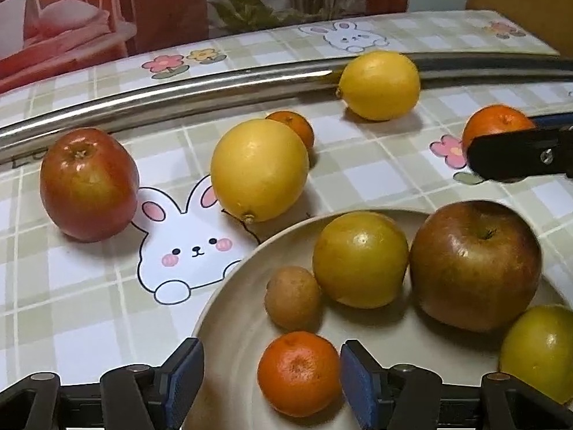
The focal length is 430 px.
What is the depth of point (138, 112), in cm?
30.5
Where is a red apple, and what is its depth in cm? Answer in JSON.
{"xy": [89, 178], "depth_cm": 21.2}
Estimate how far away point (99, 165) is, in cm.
21.6
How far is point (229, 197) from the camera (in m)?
0.227
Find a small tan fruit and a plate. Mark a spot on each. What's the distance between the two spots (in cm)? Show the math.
Small tan fruit: at (291, 295), depth: about 19.4 cm
Plate: at (230, 421), depth: about 17.4 cm
Gap across the image: about 5.9 cm
Depth gap = 19.4 - 17.4 = 2.0 cm
Distance = sqrt(gap across the image^2 + depth gap^2) = sqrt(5.9^2 + 2.0^2) = 6.2 cm
